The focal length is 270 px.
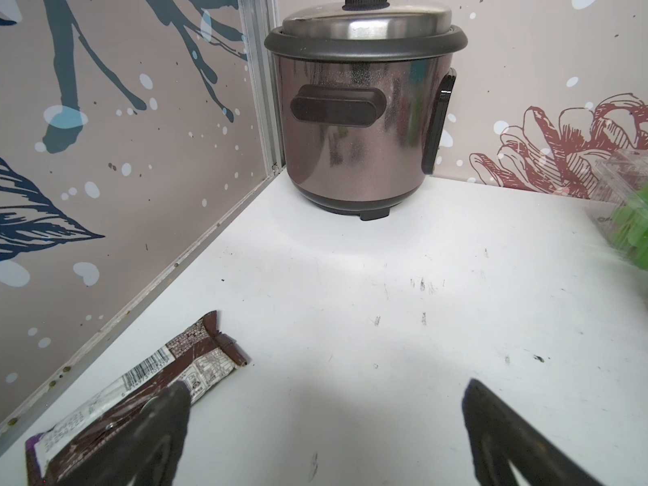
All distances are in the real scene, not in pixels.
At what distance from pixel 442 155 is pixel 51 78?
0.467 m

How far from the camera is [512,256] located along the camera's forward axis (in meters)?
0.287

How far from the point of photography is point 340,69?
22.6 centimetres

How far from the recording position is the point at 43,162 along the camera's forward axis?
0.223 m

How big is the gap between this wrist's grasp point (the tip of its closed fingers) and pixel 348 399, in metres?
0.110

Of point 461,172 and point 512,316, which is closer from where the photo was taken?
point 512,316

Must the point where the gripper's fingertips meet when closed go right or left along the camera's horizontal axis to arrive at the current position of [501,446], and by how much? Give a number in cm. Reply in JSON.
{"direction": "right", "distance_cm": 4.9}

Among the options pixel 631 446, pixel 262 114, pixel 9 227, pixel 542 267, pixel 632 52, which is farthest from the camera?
pixel 262 114

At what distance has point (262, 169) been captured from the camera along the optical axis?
1.694ft

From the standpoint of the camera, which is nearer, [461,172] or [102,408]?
[102,408]

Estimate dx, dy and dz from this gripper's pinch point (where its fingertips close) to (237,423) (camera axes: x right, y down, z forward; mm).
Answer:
(-57, 63, 86)

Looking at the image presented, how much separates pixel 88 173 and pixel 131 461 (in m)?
0.278

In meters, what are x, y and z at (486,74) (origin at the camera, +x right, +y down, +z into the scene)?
(0.219, -0.213, 0.363)

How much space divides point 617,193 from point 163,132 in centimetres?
50.8

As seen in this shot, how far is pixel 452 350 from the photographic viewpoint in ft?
0.702

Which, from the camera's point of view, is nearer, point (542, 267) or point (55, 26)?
point (55, 26)

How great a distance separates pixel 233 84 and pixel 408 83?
27.8 centimetres

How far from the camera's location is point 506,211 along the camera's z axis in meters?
0.347

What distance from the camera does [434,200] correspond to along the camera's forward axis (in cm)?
36.9

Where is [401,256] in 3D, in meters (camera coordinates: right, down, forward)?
(0.083, 0.014, 0.292)

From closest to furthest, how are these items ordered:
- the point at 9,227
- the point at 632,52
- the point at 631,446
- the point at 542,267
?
1. the point at 631,446
2. the point at 9,227
3. the point at 542,267
4. the point at 632,52

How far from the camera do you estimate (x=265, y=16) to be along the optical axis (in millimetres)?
390

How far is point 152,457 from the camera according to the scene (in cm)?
7.8

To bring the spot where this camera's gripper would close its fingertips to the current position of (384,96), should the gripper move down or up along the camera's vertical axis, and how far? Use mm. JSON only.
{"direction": "up", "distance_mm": 171}

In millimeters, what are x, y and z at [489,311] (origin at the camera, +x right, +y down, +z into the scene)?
(145, 55, 239)

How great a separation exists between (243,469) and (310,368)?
2.68 inches

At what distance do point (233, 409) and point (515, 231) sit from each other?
333mm
